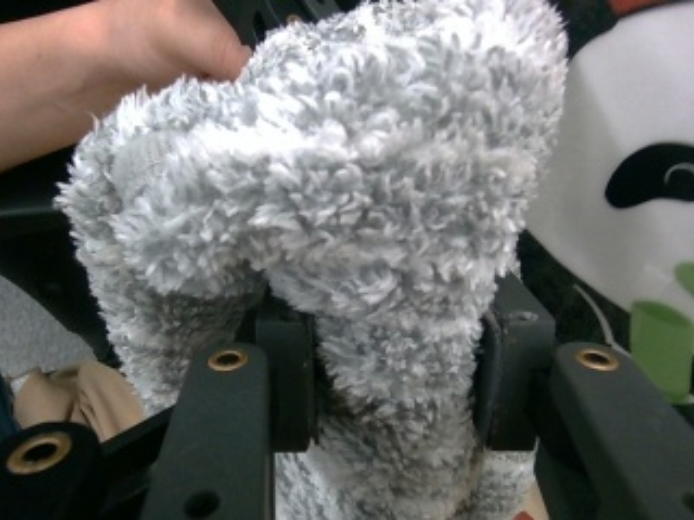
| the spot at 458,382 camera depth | 3.1 in |
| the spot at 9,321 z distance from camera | 46.4 in |
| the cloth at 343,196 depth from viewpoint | 2.4 in |
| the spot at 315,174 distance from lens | 2.4 in |
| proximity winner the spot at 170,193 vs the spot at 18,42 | the spot at 170,193 |
